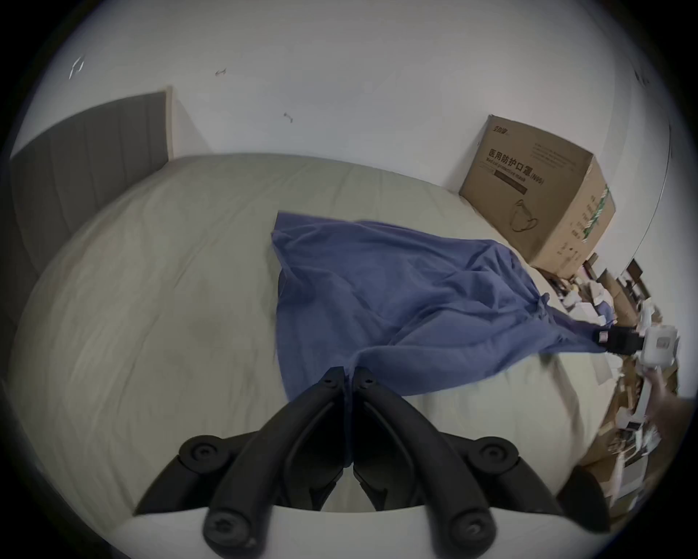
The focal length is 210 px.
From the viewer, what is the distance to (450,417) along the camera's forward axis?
17.5 centimetres

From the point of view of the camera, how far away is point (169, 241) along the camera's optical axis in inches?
10.29

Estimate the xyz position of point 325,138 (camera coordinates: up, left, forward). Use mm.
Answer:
(621, 103, 762)

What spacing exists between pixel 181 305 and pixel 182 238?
15.3 centimetres

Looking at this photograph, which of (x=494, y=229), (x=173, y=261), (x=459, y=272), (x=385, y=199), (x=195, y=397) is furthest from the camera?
(x=494, y=229)

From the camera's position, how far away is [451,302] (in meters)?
0.257

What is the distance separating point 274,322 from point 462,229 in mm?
586

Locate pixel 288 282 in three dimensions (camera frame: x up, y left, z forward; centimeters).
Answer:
(-0.3, 7.2, 24.0)

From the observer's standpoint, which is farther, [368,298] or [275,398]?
[368,298]

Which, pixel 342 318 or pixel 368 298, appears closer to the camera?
pixel 342 318

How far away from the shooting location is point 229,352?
0.582ft

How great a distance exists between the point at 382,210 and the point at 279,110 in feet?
2.201

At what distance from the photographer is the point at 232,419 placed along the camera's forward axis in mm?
134

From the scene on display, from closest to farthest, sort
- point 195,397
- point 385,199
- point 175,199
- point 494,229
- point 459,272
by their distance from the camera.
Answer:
point 195,397
point 459,272
point 175,199
point 385,199
point 494,229

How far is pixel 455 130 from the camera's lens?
747 mm

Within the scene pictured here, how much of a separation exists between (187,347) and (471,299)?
1.208 feet

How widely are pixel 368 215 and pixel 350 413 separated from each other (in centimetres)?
42.2

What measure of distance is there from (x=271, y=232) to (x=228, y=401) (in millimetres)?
268

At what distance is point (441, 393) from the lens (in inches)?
7.53

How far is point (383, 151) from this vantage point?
32.56 inches

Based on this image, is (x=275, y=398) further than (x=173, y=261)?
No

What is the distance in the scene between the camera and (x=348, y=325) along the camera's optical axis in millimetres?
211

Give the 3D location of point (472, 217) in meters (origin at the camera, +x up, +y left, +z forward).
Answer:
(0.243, -0.477, 0.690)
